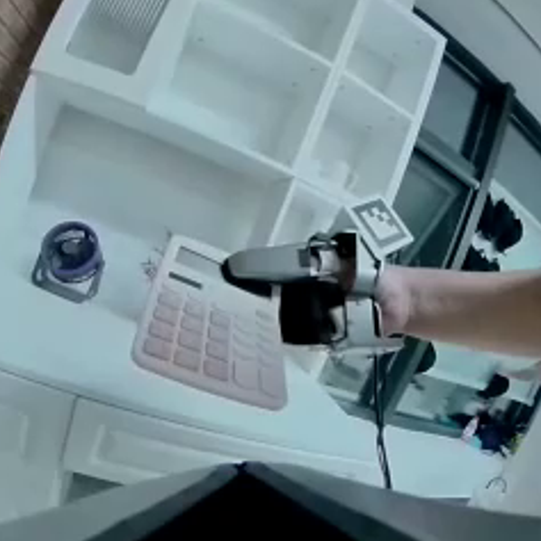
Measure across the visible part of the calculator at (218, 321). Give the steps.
Actual size ~ 11.6 cm
Edge pixels: (146, 299), (279, 341)
Size in the image = sqrt((279 - 146)**2 + (341 - 299)**2) = 139 px
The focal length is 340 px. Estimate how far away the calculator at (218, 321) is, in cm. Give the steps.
Distance = focal length * actual size / size in the image = 340 * 11.6 / 139 = 28.4 cm
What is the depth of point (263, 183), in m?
1.055
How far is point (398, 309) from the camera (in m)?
0.327
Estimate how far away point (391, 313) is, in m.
0.326
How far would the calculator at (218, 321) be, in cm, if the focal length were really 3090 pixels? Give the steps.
Distance = focal length * actual size / size in the image = 3090 * 11.6 / 139 = 257.9 cm
